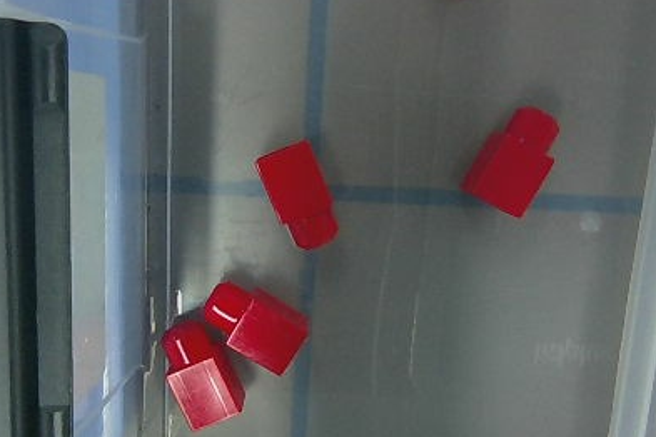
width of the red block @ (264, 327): 35 mm.
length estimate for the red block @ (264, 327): 56 mm.
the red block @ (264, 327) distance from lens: 421 mm.
